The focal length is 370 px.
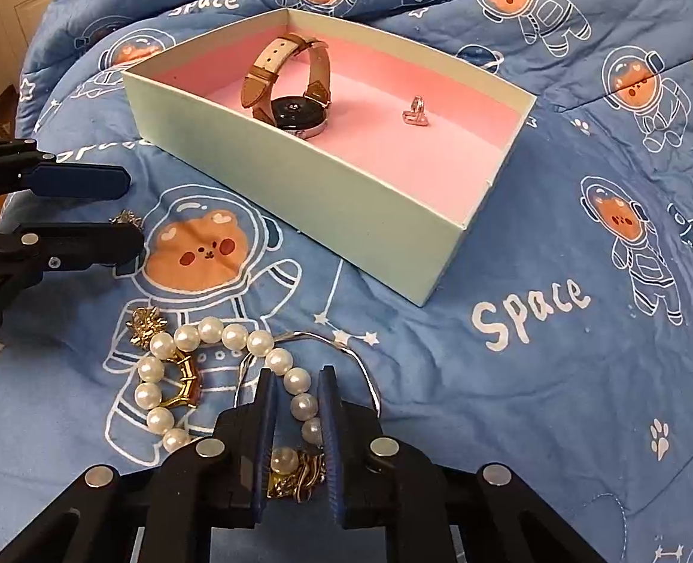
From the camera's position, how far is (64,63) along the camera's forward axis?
0.263 m

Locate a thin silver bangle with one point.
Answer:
(348, 352)

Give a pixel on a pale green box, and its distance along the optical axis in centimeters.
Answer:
(348,191), 12.7 centimeters

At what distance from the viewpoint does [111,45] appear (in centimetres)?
23.7

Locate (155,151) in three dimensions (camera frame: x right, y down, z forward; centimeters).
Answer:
(-11.0, -7.7, 18.5)

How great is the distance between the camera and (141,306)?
13.4 cm

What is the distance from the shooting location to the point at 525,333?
0.486ft

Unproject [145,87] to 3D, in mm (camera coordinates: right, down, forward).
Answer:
(-102, -103, 152)

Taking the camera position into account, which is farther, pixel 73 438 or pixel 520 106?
pixel 520 106

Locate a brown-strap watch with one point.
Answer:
[291, 82]

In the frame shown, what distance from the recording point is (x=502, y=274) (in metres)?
0.165

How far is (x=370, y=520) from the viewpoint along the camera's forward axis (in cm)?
6.6

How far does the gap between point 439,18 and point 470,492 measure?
389mm

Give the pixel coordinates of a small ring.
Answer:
[416, 110]

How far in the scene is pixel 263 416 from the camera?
3.58 inches

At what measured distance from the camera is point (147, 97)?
0.515 feet

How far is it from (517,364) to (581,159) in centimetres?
19.9

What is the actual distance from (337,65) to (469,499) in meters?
0.282

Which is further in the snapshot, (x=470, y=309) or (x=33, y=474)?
(x=470, y=309)

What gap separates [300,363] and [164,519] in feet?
0.273

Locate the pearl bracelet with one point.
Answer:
(204, 365)
